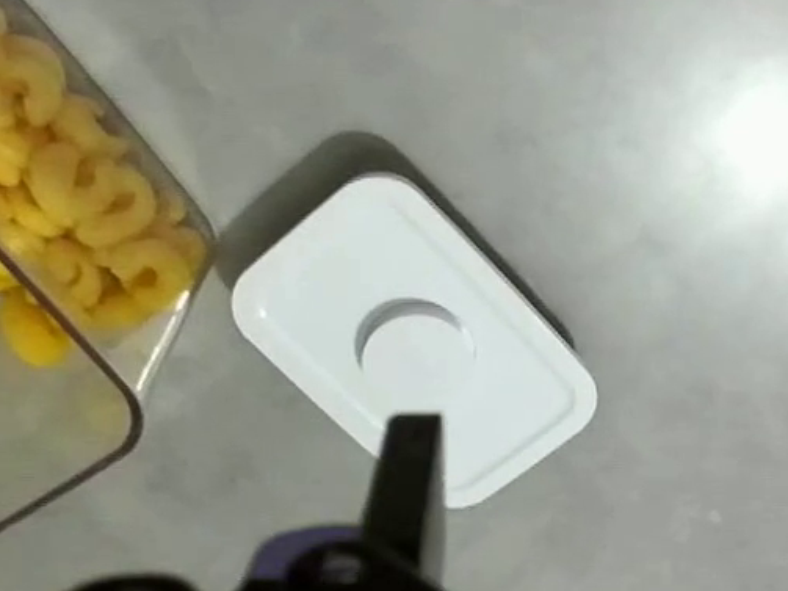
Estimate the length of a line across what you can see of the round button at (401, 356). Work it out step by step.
Physical size ≈ 5.2 cm
Edges: (357, 356), (473, 356)
Size in pixels = 473 − 357 = 116 px
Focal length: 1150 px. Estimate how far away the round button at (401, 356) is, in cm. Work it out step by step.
Distance from the camera = focal length × physical size / size in pixels = 1150 × 5.2 / 116 = 51.6 cm
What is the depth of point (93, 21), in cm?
48.3
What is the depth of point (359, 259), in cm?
50.0
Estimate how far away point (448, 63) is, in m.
0.496
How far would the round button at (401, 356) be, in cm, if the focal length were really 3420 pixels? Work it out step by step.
Distance from the camera = focal length × physical size / size in pixels = 3420 × 5.2 / 116 = 153.3 cm
